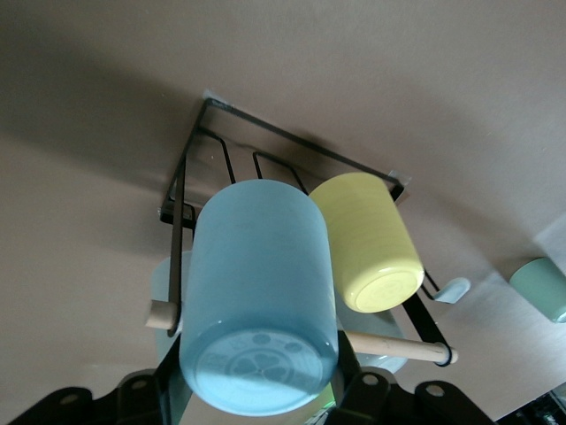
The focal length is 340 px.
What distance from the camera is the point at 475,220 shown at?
1.525ft

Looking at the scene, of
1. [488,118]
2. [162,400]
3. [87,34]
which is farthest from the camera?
[488,118]

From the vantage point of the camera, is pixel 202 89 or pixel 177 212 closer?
pixel 177 212

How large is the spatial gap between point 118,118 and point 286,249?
221 millimetres

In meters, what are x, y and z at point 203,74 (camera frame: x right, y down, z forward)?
(-0.066, -0.114, 0.276)

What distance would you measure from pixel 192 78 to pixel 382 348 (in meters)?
0.249

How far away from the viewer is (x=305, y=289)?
0.128m

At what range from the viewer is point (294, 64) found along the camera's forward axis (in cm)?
28.6

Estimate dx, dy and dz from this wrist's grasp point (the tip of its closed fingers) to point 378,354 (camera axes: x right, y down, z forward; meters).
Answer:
(0.078, 0.038, 0.084)

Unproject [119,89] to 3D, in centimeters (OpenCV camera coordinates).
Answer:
(-13.1, -10.0, 26.9)

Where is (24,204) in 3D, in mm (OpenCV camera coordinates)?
(-240, -10, 311)

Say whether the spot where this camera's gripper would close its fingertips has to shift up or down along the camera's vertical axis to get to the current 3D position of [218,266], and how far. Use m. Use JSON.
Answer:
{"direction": "up", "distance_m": 0.043}

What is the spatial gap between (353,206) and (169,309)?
0.153m

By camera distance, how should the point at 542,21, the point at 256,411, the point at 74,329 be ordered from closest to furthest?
the point at 256,411 < the point at 542,21 < the point at 74,329

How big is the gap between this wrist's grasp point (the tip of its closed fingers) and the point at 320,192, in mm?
151

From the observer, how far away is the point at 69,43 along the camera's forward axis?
0.243m

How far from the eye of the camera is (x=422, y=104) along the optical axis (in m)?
0.336

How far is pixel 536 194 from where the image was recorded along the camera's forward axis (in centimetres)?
45.9

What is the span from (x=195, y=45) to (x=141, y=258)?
0.768 feet

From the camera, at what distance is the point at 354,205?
0.871 feet

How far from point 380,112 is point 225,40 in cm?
15.8

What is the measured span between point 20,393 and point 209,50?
1.786 ft

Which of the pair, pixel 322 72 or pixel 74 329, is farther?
pixel 74 329

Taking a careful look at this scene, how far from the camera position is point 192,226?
0.346m

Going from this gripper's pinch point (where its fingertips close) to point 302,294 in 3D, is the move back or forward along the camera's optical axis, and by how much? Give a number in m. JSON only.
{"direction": "back", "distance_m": 0.039}

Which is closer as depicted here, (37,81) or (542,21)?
(37,81)

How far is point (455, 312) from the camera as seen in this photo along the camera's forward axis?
604mm
